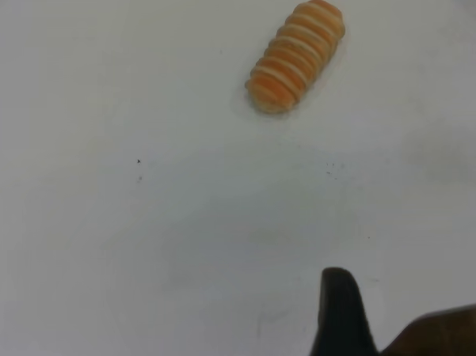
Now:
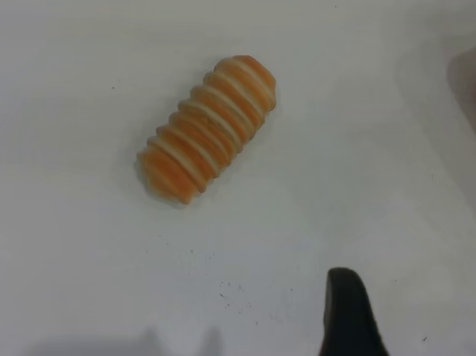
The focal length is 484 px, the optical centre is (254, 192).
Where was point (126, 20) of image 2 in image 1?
[225, 15]
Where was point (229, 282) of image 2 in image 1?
[331, 163]
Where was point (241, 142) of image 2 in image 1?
[321, 58]
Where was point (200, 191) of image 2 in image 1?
[296, 99]
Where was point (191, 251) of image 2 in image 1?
[298, 147]
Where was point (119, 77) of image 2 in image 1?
[227, 50]
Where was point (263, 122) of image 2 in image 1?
[337, 43]
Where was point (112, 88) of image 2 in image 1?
[224, 57]
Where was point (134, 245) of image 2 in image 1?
[257, 149]
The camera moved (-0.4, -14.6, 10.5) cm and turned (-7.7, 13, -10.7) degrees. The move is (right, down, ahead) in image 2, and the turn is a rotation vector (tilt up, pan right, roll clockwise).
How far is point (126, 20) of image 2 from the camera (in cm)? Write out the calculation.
In image 1: (225, 15)
Lens distortion: small
Corrected for the turn = (225, 15) rotated by (7.7, -13, 10.7) degrees = (150, -84)
Parallax in y = -84 − 20 = -104 px
Pixels from centre = -84 − 192 = -276 px
Depth = (focal length × move down − pixels from centre × move ahead) ÷ parallax = (484 × (-14.6) − (-276) × 10.5) ÷ (-104) = (-7066.4 − (-2898)) ÷ (-104) = -4168.4 ÷ (-104) = 40.1 cm
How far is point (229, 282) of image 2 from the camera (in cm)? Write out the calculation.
In image 1: (331, 163)
Lens distortion: small
Corrected for the turn = (331, 163) rotated by (7.7, -13, 10.7) degrees = (231, 102)
Parallax in y = 102 − 282 = -180 px
Pixels from centre = 102 − 192 = -90 px
Depth = (focal length × move down − pixels from centre × move ahead) ÷ parallax = (484 × (-14.6) − (-90) × 10.5) ÷ (-180) = (-7066.4 − (-945)) ÷ (-180) = -6121.4 ÷ (-180) = 34.0 cm
